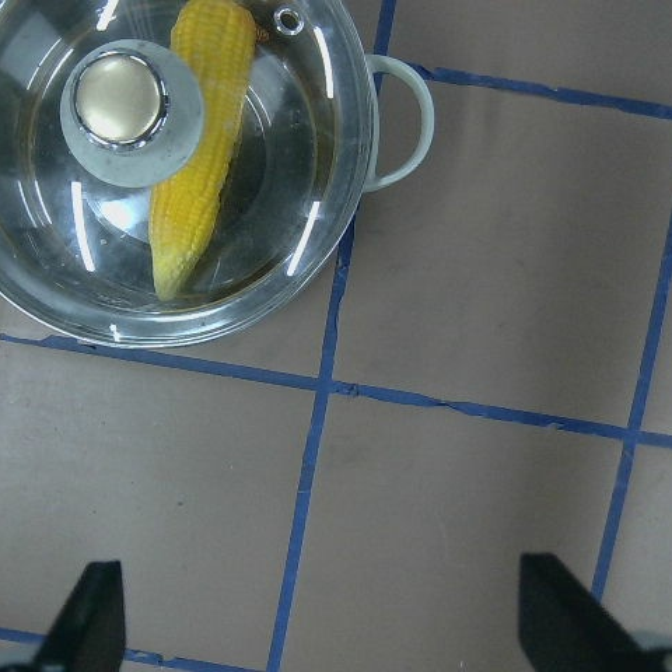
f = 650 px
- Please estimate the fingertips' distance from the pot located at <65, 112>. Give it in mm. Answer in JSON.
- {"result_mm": 244}
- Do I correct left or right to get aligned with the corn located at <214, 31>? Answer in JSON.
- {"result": "left"}
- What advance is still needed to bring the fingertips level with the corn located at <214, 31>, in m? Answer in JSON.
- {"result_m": 0.241}
